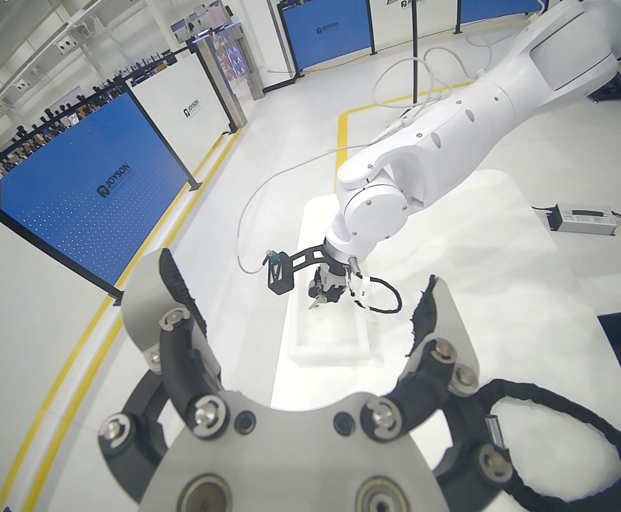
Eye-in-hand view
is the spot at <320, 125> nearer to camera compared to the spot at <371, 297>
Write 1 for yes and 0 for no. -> 0
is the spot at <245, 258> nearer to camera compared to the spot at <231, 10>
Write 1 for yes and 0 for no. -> 1
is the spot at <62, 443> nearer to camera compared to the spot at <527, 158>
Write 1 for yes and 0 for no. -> 1
